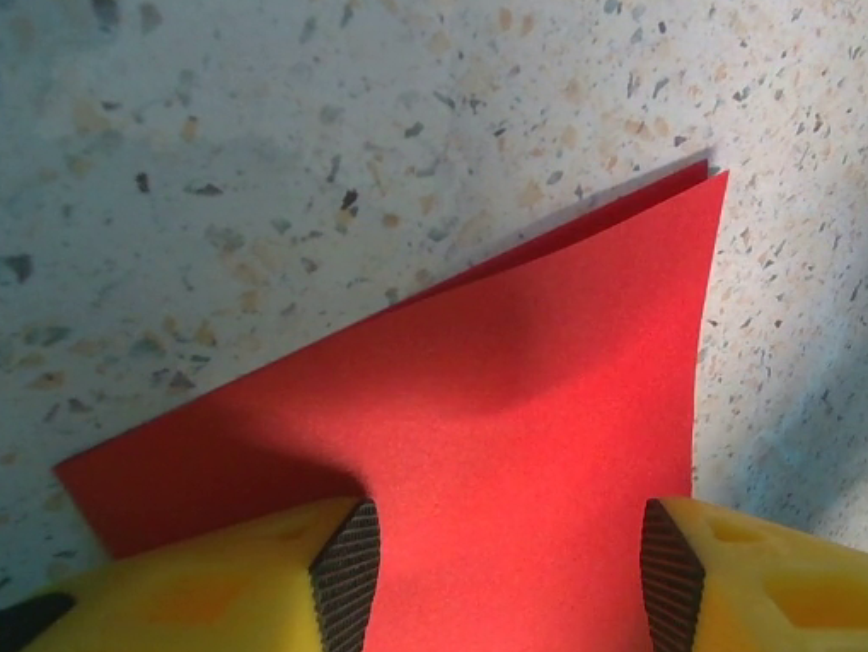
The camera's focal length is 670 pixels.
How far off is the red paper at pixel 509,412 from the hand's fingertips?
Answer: 1.7 cm
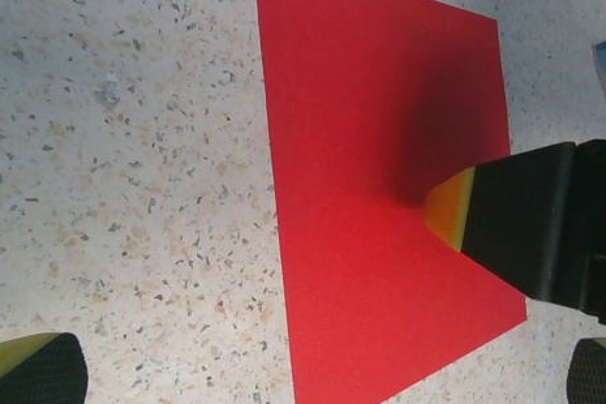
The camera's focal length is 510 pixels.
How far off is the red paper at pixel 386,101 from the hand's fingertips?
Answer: 17.3 cm
